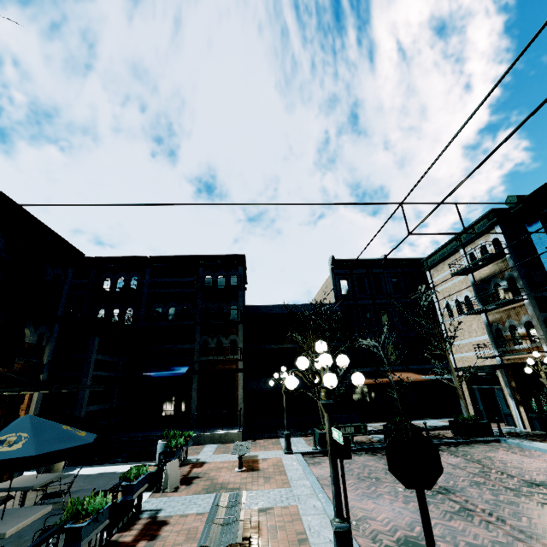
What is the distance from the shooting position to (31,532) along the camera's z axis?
6.39 metres

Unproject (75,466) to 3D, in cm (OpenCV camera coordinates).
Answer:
(-862, 840, 1192)

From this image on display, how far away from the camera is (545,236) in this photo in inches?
518

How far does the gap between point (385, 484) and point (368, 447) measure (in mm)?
4367

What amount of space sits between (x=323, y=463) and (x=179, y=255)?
16.4 meters

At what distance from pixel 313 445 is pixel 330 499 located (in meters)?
5.26

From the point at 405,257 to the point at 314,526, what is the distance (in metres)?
24.1

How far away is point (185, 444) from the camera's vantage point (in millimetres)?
11195

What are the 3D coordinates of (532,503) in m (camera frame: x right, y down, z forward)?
(6.51, 5.78, 6.86)

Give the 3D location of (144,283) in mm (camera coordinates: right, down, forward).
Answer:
(-9772, 742, 20641)

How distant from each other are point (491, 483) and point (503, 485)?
1.00 feet

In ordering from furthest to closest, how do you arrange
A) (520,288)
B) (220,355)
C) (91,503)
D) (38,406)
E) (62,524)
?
1. (220,355)
2. (520,288)
3. (38,406)
4. (91,503)
5. (62,524)

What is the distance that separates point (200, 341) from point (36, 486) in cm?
1230

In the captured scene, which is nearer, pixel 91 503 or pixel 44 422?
pixel 91 503

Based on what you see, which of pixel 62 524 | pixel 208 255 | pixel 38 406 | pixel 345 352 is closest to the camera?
pixel 62 524

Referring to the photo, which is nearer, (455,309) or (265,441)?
(265,441)

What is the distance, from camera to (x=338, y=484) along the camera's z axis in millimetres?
4516

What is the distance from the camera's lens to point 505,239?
1554 cm

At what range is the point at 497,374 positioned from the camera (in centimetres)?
1636

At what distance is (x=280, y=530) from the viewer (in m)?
5.99

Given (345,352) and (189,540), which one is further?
(345,352)

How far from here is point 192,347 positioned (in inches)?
752

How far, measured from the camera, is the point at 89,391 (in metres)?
13.7
